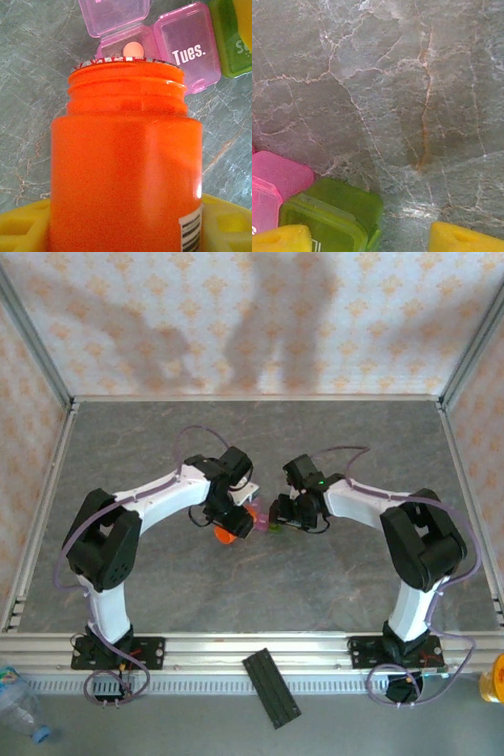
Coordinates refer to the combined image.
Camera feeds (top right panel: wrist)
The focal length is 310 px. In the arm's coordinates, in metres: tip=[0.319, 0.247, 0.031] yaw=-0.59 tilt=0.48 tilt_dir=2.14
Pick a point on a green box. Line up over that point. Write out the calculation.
Green box: pixel (330, 229)
Where the gripper would land: (369, 236)
Gap right in the picture ~ -0.008 m
Gap up in the picture ~ 0.005 m
Picture right, in the arm's axes = (cos(yaw), sin(yaw)) = (cos(-0.59), sin(-0.59)) = (0.831, -0.556)
Picture up, in the arm's axes = (-sin(yaw), cos(yaw)) = (0.556, 0.831)
Move = gap right * picture right + gap up * picture up = -0.008 * (0.831, -0.556) + 0.005 * (0.556, 0.831) = (-0.004, 0.009) m
Target = tip + move = (0.319, 0.247) + (-0.004, 0.009) = (0.315, 0.256) m
Distance to move = sqrt((-0.004)**2 + 0.009**2) = 0.010 m
Lined up before moving (within 0.02 m)? 0.010 < 0.02, so yes
